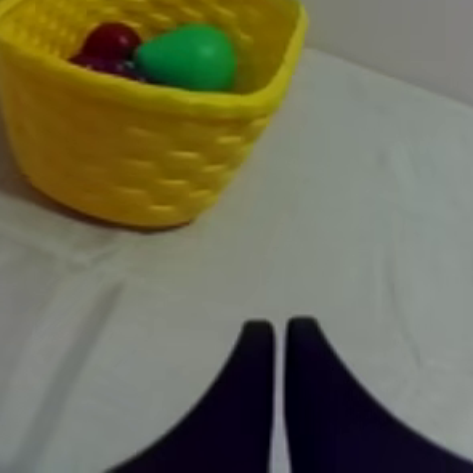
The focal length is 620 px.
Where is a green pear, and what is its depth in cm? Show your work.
Pixel: (185, 60)
Endpoints: (135, 57), (234, 57)
Size in the image = 234 - 135 = 99 px
True size ~ 7.5 cm
Depth = focal length * true size / size in the image = 620 * 7.5 / 99 = 47.0 cm
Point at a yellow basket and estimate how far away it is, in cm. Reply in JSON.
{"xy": [129, 146], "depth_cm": 33.5}
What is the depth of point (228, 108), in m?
0.328
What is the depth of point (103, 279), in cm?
35.1
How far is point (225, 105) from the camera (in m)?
0.328
